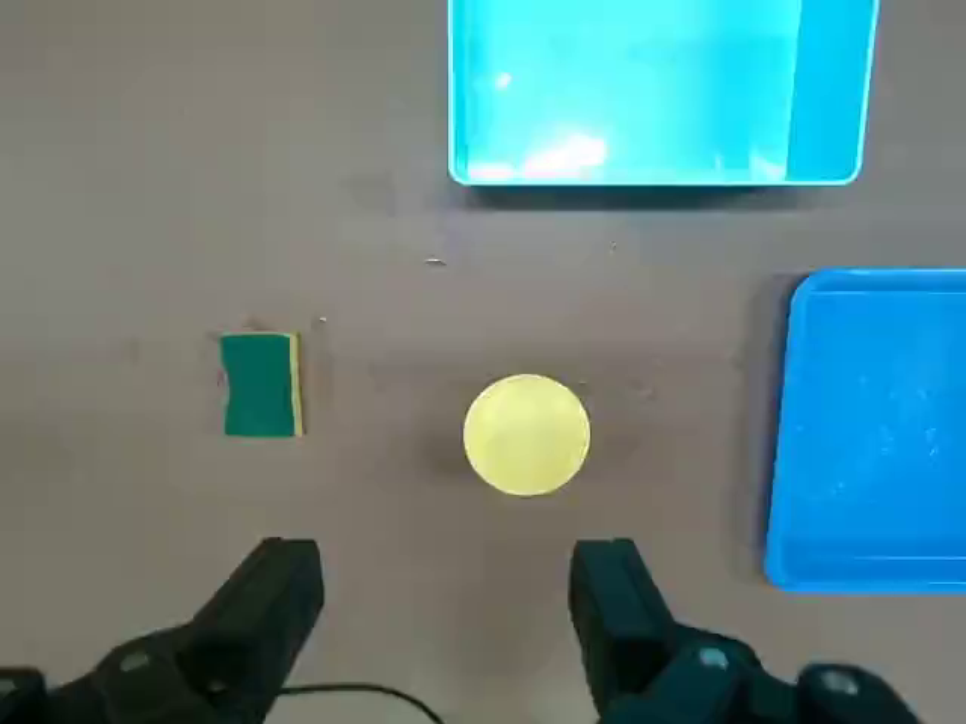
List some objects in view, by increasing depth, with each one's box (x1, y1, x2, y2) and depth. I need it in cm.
blue plastic tray: [448, 0, 878, 186]; 52.7 cm
yellow round disc: [463, 374, 590, 496]; 55.1 cm
green sponge: [220, 332, 303, 437]; 58.3 cm
blue plastic tray: [765, 270, 966, 593]; 60.2 cm

